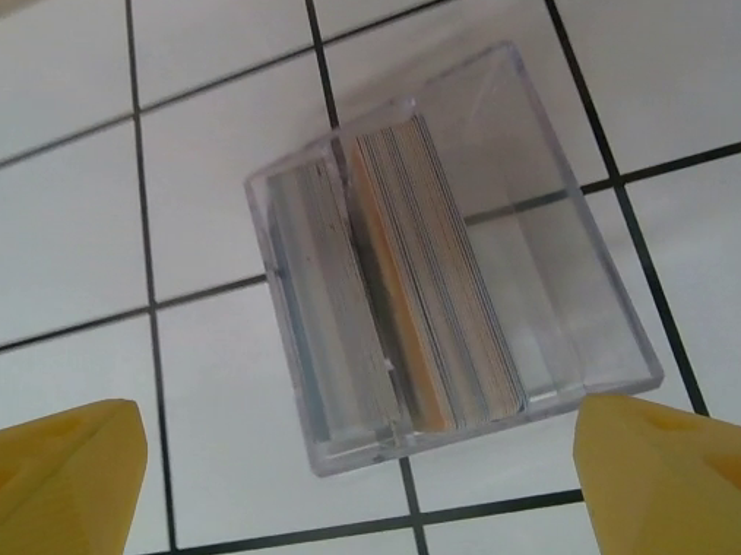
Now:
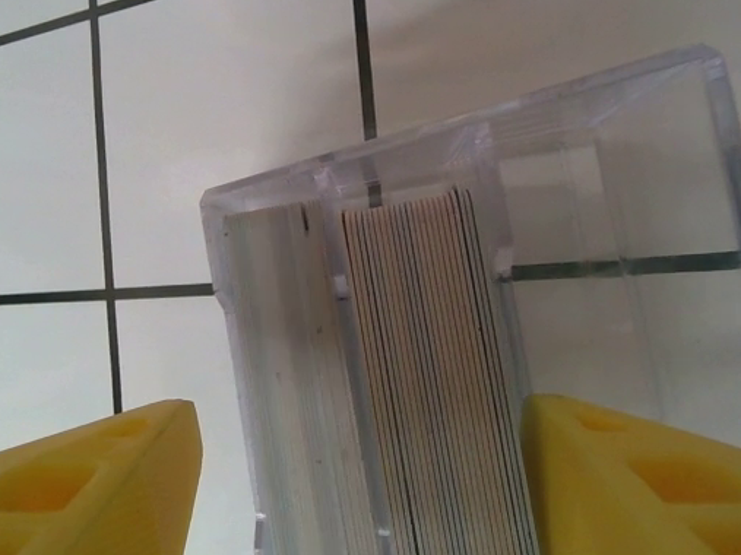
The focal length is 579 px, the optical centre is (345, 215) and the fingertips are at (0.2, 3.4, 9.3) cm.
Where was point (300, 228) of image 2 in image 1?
[315, 174]
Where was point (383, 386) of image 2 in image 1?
[397, 239]
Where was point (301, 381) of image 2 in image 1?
[324, 261]
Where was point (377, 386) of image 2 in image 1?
[392, 240]
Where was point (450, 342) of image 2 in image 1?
[431, 208]
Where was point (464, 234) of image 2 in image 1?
[423, 137]
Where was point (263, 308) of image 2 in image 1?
[295, 224]
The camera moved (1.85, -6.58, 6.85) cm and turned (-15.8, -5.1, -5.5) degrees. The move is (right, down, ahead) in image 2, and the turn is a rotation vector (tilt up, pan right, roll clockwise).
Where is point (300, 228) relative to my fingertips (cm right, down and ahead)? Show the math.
Match in image 1: (315, 174)
Lens distortion: small
Corrected for the turn = (315, 174) rotated by (15.8, 5.1, 5.5) degrees = (379, 6)
Parallax in y = 6 − 228 = -222 px
Pixels from centre = 6 − 215 = -209 px
Depth = (focal length × move down − pixels from centre × move ahead) / parallax = (579 × (-6.58) − (-209) × 6.85) / (-222) = (-3809.82 − (-1431.65)) / (-222) = -2378.17 / (-222) = 10.7 cm
Right of the camera = (x − centre x) × depth / focal length = (300 − 345) × 10.7 / 579 = -0.8 cm
Down from the camera = (y − centre y) × depth / focal length = (228 − 215) × 10.7 / 579 = 0.2 cm
Offset = (right, down, depth) − fingertips = (-0.8, 0.2, 10.7) − (0.2, 3.4, 9.3) = (-1.0, -3.2, 1.4) cm
Between the fingers? no
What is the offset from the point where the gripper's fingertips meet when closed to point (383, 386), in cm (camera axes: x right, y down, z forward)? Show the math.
Match in image 1: (397, 239)
Lens distortion: small
Corrected for the turn = (397, 239) rotated by (15.8, 5.1, 5.5) degrees = (457, 84)
Parallax in y = 84 − 386 = -302 px
Pixels from centre = 84 − 215 = -131 px
Depth = (focal length × move down − pixels from centre × move ahead) / parallax = (579 × (-6.58) − (-131) × 6.85) / (-302) = (-3809.82 − (-897.35)) / (-302) = -2912.47 / (-302) = 9.6 cm
Right of the camera = (x − centre x) × depth / focal length = (383 − 345) × 9.6 / 579 = 0.6 cm
Down from the camera = (y − centre y) × depth / focal length = (386 − 215) × 9.6 / 579 = 2.8 cm
Offset = (right, down, depth) − fingertips = (0.6, 2.8, 9.6) − (0.2, 3.4, 9.3) = (0.4, -0.6, 0.3) cm
Between the fingers? maybe
